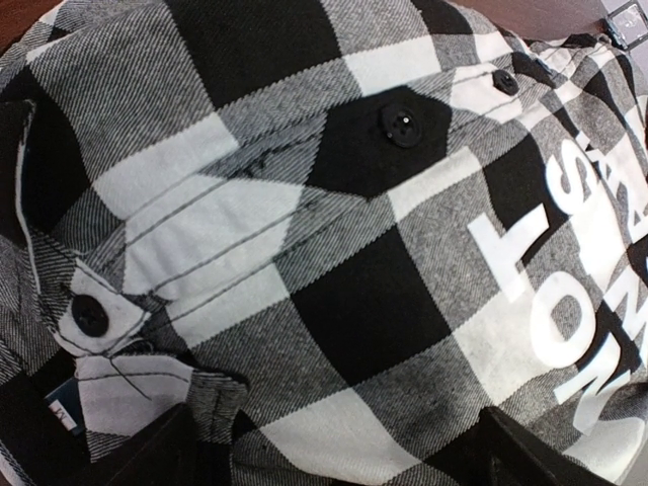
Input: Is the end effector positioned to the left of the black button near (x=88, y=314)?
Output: no
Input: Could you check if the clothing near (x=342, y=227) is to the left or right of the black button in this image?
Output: right
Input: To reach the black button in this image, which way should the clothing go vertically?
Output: down
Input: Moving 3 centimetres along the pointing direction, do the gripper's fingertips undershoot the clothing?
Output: no
